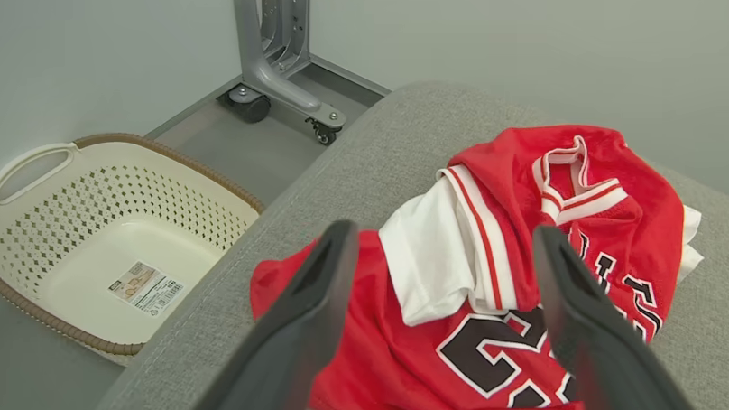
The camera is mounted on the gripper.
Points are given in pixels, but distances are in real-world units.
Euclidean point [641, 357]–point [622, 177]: 12.5 inches
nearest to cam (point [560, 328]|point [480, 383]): point [560, 328]
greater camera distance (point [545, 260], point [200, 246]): point [200, 246]
